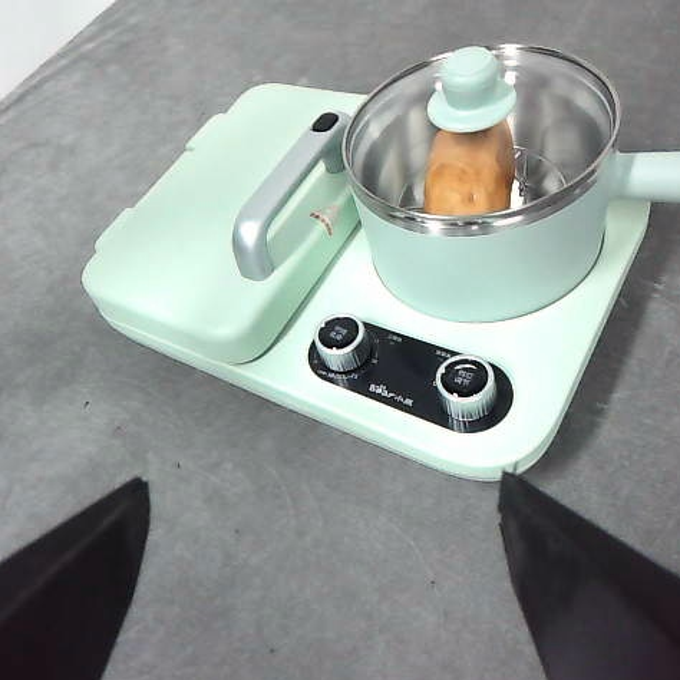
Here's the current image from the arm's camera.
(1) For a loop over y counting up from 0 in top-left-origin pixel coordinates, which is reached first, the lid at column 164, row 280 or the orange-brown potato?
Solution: The orange-brown potato.
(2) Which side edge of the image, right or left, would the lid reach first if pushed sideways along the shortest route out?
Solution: Left.
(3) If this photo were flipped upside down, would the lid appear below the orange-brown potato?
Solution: No.
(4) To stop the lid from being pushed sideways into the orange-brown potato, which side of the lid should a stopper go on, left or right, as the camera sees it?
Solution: Right.
